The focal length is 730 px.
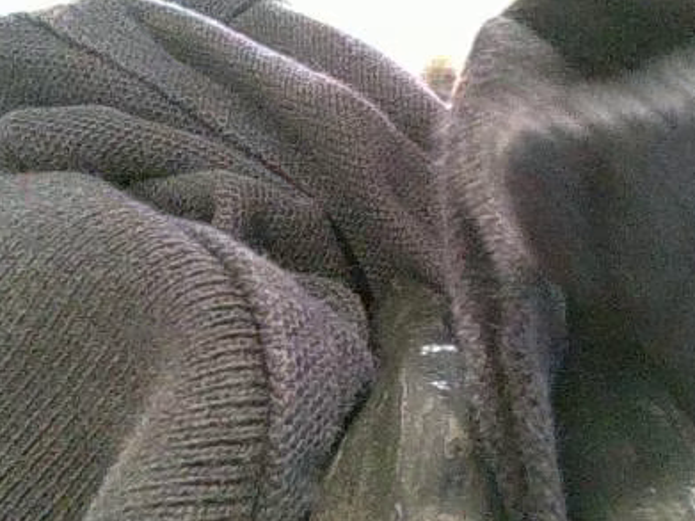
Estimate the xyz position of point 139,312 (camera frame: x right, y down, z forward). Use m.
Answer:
(-0.021, 0.005, 0.077)

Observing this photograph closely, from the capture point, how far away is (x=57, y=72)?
10.1 centimetres

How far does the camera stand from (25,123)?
0.10m

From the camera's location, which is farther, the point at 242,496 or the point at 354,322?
the point at 354,322

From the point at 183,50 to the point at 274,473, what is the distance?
6.4cm

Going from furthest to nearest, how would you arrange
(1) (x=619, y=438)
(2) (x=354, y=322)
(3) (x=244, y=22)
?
(3) (x=244, y=22)
(2) (x=354, y=322)
(1) (x=619, y=438)

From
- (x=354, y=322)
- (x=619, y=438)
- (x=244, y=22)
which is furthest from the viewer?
(x=244, y=22)

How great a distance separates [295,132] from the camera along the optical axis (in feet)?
0.32

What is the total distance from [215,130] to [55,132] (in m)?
0.02

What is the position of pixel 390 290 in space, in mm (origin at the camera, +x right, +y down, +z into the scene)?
(6, 4, 89)

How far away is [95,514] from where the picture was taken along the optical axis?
2.55 inches

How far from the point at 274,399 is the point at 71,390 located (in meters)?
0.02

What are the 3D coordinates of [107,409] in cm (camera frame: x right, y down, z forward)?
(-2.4, 1.5, 7.6)

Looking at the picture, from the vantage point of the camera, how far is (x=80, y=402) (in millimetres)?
77

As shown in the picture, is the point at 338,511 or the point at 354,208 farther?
the point at 354,208

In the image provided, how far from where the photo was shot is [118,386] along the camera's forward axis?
0.08 m

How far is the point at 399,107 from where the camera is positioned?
105 mm

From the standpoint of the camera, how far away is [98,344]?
0.255 ft

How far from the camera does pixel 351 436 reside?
0.07m

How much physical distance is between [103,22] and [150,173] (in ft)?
0.08

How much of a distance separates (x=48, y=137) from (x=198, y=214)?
0.075 ft

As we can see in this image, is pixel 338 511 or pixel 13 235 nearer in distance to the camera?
pixel 338 511
